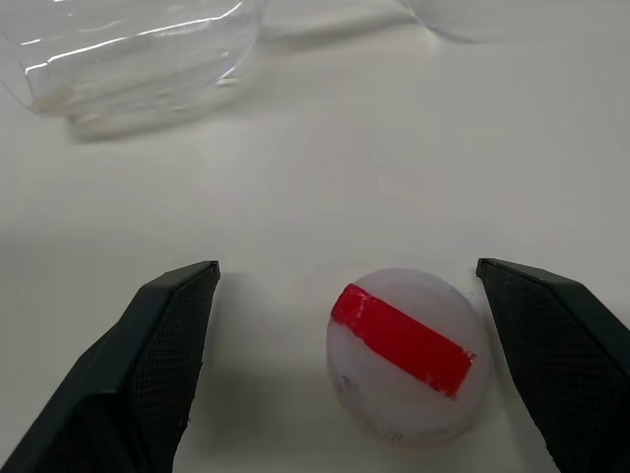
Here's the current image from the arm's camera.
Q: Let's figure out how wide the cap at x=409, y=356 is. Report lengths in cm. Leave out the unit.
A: 3.5
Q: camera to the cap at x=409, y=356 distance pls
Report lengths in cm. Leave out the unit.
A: 8.0
